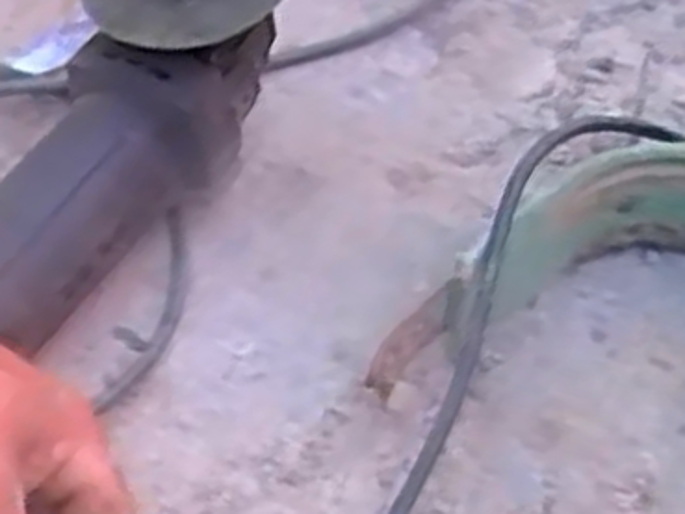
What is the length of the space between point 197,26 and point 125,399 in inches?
6.09

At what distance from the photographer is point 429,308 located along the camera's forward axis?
0.556 meters

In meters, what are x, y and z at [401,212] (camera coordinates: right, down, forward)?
(0.027, -0.020, 0.626)

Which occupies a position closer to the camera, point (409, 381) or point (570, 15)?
point (409, 381)

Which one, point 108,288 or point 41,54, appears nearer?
point 108,288

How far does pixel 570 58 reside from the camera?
696 mm

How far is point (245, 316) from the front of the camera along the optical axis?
577 millimetres

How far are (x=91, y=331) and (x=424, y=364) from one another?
0.143 meters

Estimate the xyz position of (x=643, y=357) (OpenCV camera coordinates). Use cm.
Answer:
(12.7, 4.3, 57.7)

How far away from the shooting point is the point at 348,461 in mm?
544

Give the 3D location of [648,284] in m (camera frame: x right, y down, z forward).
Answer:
(0.135, 0.013, 0.601)

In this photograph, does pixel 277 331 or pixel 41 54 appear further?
pixel 41 54

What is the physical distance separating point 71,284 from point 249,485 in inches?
4.20

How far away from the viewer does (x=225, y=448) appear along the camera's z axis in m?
0.540

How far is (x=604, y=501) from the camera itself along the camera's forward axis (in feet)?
1.766

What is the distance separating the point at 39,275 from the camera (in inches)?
20.53

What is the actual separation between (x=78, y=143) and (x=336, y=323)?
0.434 ft

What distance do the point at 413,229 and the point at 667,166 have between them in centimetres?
11.6

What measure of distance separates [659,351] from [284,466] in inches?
6.65

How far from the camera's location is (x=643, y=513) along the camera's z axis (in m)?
0.536

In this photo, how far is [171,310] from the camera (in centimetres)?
56.6
